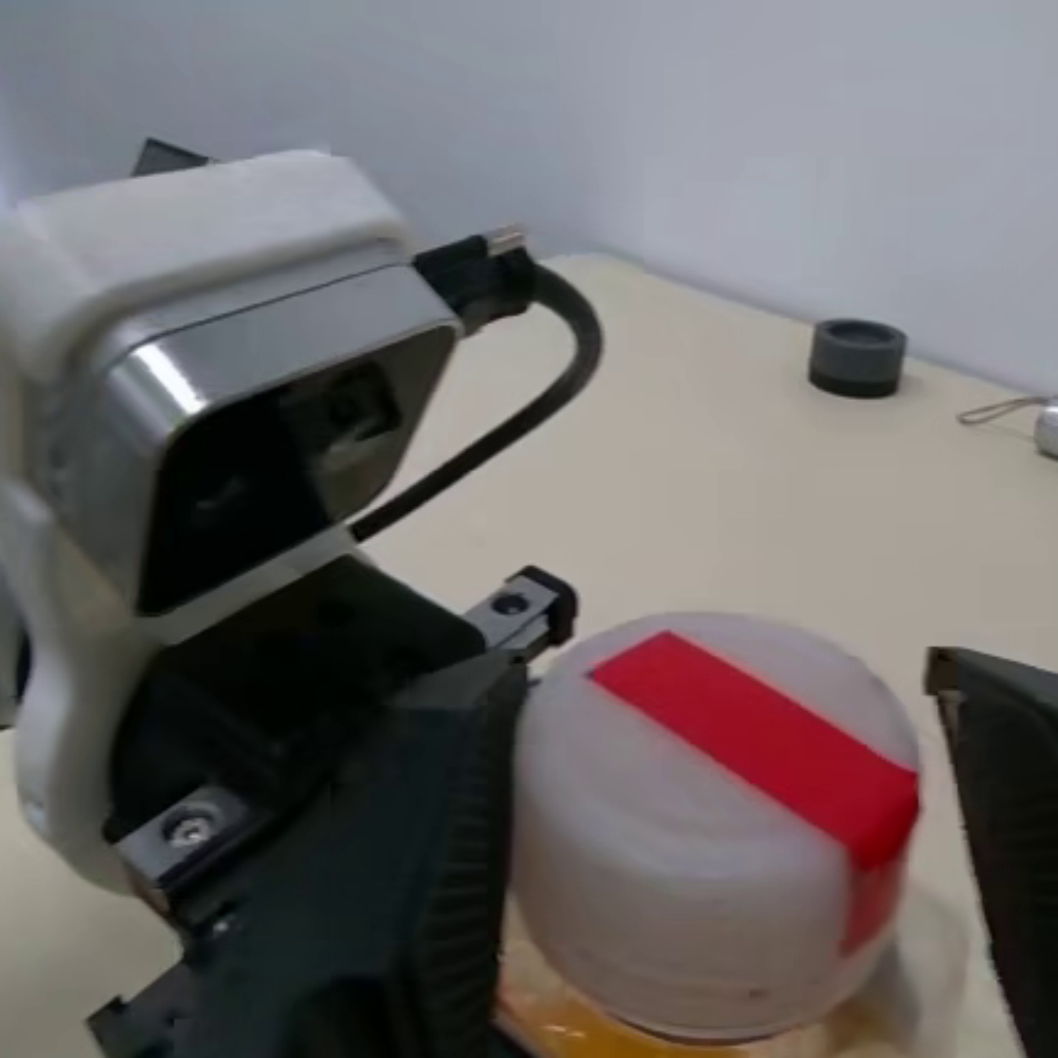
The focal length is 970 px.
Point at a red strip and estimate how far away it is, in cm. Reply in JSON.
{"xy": [858, 797], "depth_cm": 9.2}
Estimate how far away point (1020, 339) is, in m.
0.622
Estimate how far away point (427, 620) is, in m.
0.151
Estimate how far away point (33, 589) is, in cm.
12.0
